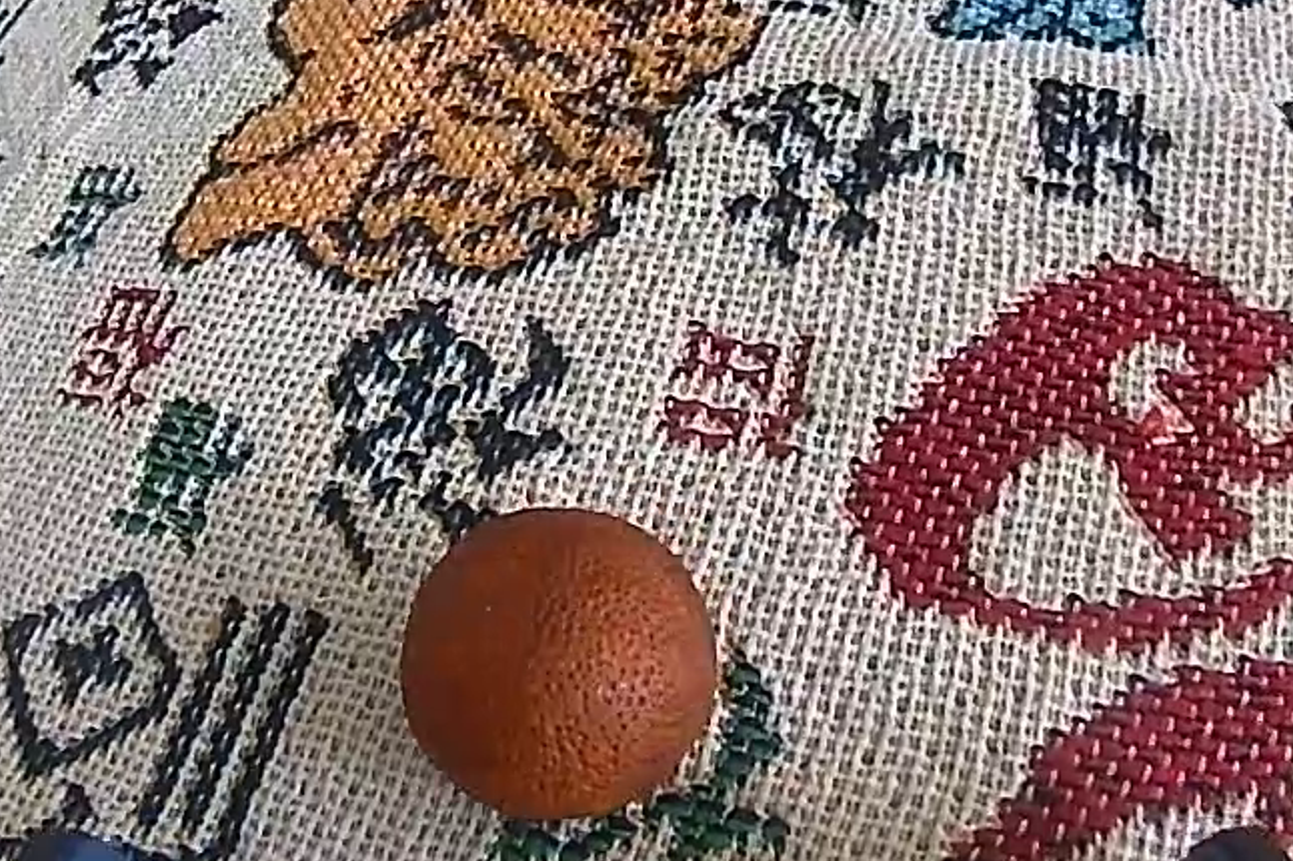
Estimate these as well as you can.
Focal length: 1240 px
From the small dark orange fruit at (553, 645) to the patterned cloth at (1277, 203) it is 11.0 centimetres.
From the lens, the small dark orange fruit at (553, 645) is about 11.3 centimetres away.
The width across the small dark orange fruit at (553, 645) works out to 3.1 centimetres.
